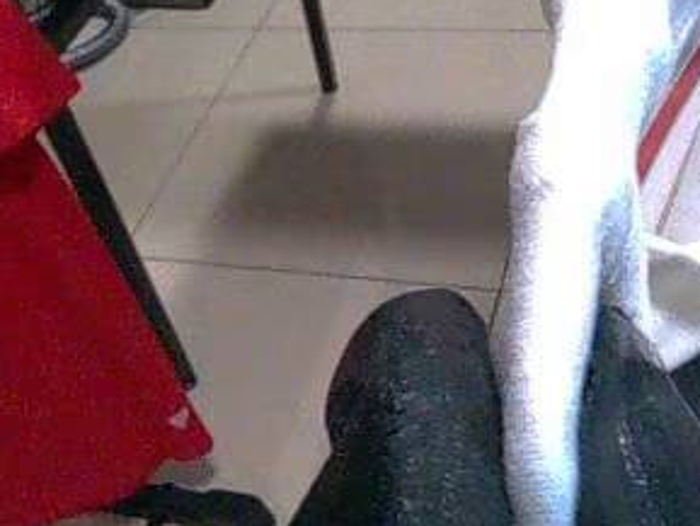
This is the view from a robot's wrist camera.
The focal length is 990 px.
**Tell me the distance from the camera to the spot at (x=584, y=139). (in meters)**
0.077 m.

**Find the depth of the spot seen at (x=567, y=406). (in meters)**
0.070 m.

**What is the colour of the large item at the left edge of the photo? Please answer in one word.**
Red

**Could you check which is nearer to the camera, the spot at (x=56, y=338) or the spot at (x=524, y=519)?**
The spot at (x=524, y=519).

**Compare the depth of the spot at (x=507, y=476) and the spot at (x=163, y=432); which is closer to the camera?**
The spot at (x=507, y=476).

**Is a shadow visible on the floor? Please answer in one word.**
Yes

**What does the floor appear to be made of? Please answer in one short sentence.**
The floor appears to be made of pale tiles.

